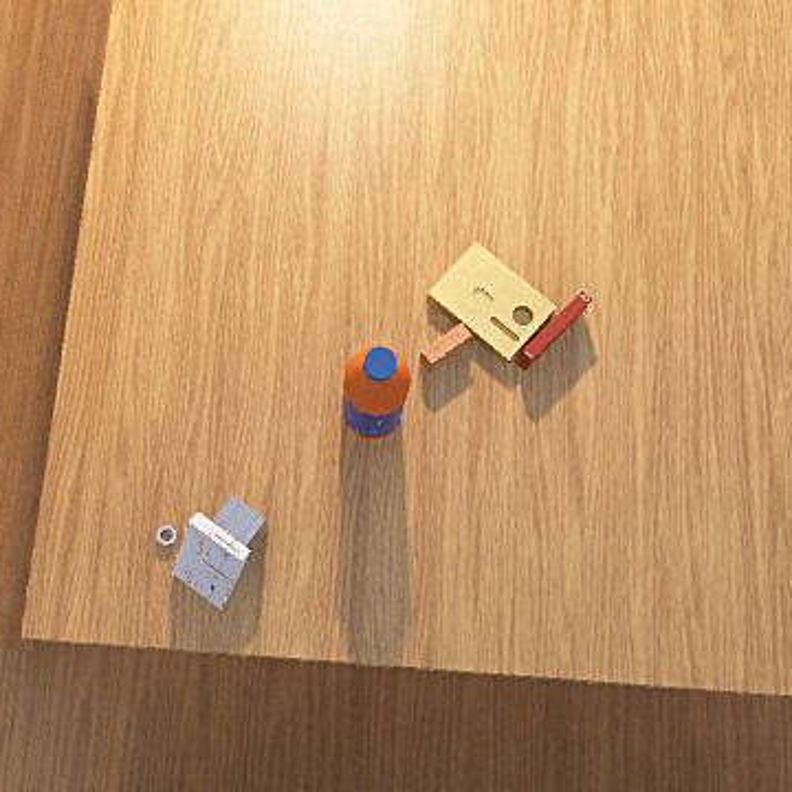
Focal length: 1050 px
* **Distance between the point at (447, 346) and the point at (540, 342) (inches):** 3.8
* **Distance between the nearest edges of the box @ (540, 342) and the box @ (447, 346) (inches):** 2.1
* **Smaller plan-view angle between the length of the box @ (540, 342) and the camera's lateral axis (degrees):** 46
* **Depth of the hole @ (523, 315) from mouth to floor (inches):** 0.6
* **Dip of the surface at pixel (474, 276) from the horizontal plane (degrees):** 1
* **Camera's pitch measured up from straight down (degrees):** 16
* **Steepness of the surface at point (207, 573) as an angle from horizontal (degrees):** 63
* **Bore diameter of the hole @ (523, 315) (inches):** 0.9
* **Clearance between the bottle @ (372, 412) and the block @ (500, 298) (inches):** 4.0
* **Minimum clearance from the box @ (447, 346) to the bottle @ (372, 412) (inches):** 1.6
